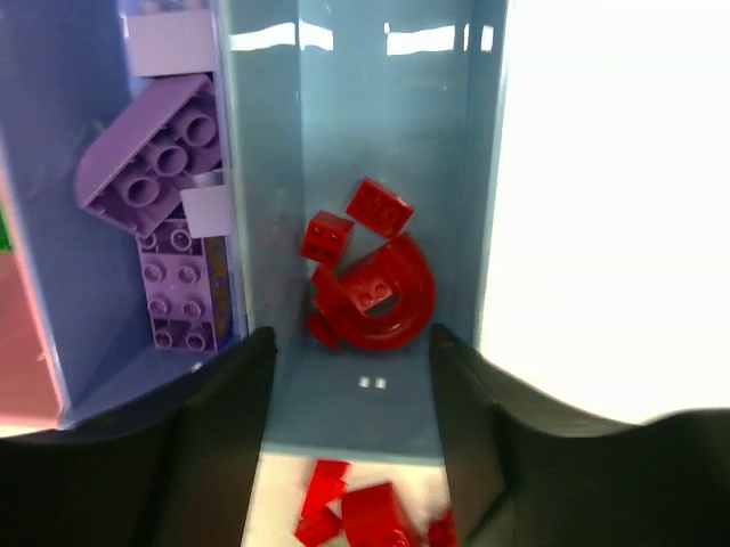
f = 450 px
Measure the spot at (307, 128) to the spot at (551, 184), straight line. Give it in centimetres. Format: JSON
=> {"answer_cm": 10.5}
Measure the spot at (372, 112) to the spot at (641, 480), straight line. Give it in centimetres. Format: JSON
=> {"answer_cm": 16.8}
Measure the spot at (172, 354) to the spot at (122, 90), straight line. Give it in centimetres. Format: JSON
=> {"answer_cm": 11.5}
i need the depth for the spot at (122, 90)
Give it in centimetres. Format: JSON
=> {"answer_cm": 18.3}
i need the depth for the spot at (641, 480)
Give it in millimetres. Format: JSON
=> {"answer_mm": 41}
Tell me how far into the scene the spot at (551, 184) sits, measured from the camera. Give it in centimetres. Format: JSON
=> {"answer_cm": 18.7}
